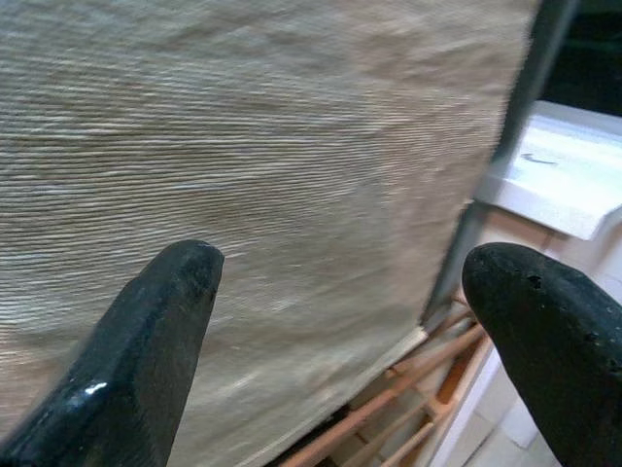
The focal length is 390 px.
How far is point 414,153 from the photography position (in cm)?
21.8

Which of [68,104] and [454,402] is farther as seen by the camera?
[454,402]

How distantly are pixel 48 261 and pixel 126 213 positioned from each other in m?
0.03

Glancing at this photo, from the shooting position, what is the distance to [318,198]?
178mm

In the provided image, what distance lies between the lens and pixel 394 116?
7.53 inches

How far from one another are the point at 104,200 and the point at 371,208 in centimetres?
13.4

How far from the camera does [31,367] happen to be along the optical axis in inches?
4.94

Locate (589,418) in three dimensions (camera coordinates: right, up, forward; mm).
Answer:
(46, -32, 64)

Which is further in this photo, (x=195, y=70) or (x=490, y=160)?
(x=490, y=160)

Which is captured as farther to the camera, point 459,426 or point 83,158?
point 459,426

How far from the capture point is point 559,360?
6.9cm

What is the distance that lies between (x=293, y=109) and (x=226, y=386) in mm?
132

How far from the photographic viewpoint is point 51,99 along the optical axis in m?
0.10

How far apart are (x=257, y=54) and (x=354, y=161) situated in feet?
0.24

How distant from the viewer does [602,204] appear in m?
0.43

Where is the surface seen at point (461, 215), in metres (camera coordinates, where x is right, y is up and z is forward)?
(0.121, 0.011, 0.310)

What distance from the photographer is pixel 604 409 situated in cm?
6.1

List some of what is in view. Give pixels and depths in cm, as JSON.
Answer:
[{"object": "cloth", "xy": [291, 146], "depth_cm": 15.4}]
